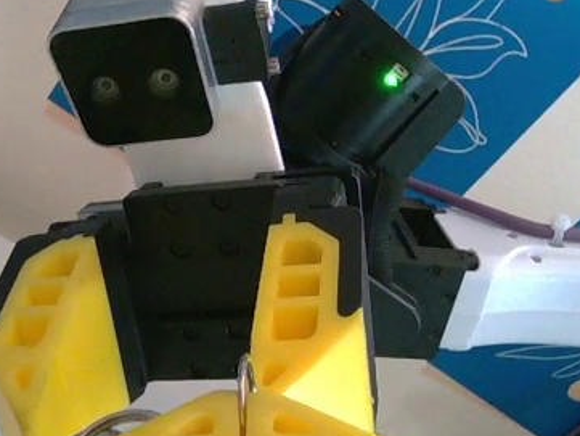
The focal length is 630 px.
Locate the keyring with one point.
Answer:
[243,382]

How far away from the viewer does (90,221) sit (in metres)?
0.193

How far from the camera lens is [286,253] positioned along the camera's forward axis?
165mm

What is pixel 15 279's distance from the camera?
0.170 meters

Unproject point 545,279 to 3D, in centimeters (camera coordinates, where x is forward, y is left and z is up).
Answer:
(31.9, -12.3, -2.9)

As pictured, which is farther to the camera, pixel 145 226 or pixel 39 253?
pixel 145 226

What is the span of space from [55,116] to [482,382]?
606mm

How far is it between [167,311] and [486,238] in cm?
18.3

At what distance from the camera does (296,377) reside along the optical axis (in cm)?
12.7

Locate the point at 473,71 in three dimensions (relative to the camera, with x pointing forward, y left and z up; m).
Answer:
(0.650, -0.184, 0.148)

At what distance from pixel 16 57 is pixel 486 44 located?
18.61 inches

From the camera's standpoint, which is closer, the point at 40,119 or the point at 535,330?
the point at 535,330

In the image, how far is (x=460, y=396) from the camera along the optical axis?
2.736 feet

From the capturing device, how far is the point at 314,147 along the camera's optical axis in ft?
0.852

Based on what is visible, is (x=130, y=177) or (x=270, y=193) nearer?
(x=270, y=193)

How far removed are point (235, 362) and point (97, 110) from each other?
9.4 cm

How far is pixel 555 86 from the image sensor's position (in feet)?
2.172

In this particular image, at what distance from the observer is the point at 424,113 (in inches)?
10.41
